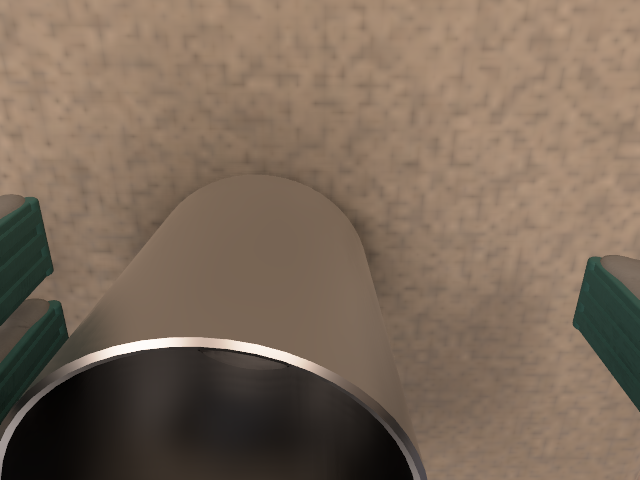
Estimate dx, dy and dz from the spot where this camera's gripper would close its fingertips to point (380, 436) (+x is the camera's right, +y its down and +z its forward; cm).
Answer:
(1.3, 3.0, -1.4)

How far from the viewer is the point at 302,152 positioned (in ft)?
0.484

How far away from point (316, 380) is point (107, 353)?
8.8 cm

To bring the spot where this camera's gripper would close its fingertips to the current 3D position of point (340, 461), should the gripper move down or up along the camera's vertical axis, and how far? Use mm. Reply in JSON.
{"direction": "down", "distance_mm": 39}

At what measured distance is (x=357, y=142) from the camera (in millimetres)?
146

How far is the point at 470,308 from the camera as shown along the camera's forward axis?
6.62 inches

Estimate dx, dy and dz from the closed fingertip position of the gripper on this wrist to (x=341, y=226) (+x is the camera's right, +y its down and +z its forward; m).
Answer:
(0.005, -0.014, 0.007)

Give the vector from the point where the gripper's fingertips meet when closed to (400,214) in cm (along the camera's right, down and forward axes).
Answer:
(2.2, -1.8, 2.3)

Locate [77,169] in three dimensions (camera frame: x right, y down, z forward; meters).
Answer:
(-0.064, -0.019, 0.150)

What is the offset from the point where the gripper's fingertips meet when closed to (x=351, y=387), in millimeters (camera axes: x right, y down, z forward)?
(5, 10, -53)

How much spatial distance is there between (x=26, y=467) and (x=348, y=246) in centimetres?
7.6

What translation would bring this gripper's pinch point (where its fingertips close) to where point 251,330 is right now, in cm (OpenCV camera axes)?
(-0.9, 0.2, -5.3)

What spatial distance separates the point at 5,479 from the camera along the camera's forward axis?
9.0cm

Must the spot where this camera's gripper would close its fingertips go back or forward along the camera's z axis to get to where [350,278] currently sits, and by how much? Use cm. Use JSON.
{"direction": "back", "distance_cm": 1.8}

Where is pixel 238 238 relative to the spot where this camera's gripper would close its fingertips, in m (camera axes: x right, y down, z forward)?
(-0.015, -0.011, -0.024)

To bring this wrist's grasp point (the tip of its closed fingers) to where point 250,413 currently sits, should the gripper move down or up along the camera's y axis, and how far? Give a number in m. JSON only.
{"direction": "down", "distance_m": 0.036}

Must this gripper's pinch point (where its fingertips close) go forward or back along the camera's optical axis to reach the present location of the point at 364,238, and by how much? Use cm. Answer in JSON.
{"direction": "forward", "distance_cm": 2.6}

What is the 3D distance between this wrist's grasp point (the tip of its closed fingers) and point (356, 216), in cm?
3.1

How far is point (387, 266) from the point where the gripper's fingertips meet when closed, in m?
0.036

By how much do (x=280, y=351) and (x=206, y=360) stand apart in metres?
0.093
